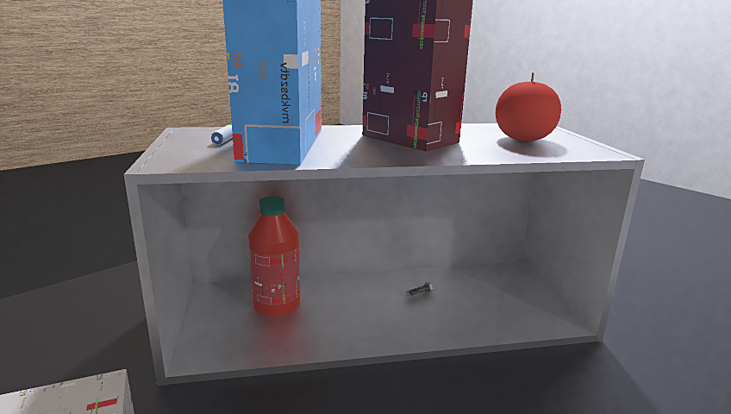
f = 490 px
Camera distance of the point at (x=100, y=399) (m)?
0.400

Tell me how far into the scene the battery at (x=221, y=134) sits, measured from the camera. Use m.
0.517

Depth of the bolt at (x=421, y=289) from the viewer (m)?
0.655

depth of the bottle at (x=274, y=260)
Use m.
0.577

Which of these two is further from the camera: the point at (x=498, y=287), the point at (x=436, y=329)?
point at (x=498, y=287)

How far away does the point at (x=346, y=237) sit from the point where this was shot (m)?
0.688

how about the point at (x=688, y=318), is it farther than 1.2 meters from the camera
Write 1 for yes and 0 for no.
0

